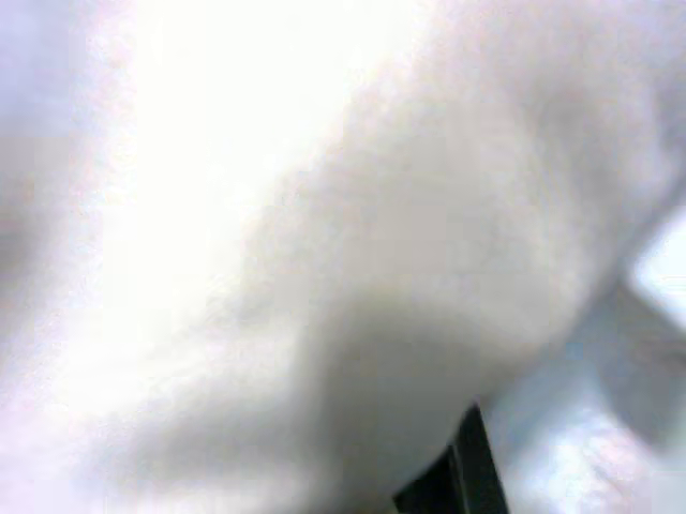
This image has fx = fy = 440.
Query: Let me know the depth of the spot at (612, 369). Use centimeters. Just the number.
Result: 11.0
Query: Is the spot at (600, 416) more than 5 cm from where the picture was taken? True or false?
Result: True
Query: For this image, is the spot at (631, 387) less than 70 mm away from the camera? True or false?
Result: False
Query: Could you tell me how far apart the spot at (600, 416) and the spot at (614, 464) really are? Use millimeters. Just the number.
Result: 10
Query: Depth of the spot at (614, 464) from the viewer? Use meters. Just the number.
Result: 0.100
